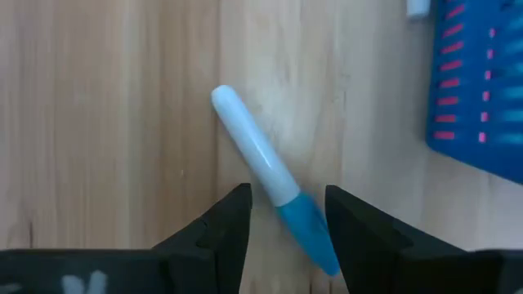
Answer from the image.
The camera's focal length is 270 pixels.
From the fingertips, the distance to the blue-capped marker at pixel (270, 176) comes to 1.3 centimeters.
